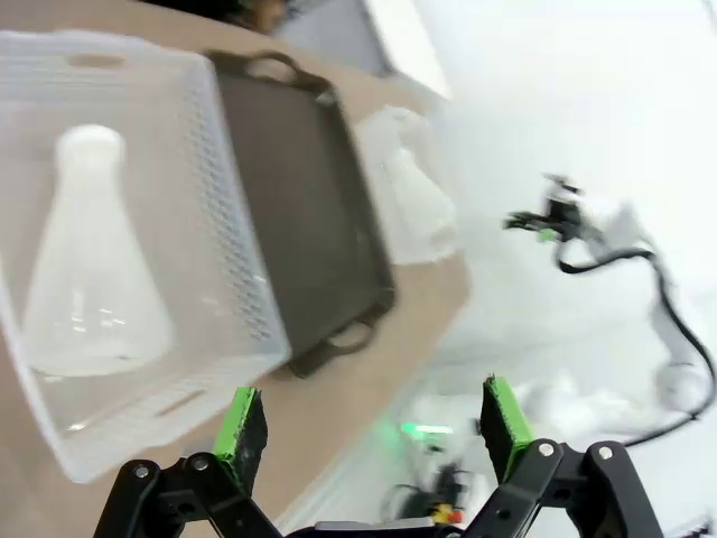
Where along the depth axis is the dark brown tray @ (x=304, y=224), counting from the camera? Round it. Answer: 51 centimeters
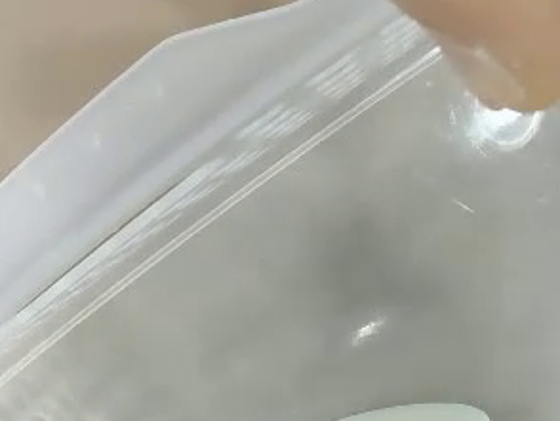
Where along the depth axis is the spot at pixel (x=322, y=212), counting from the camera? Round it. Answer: 15 centimeters
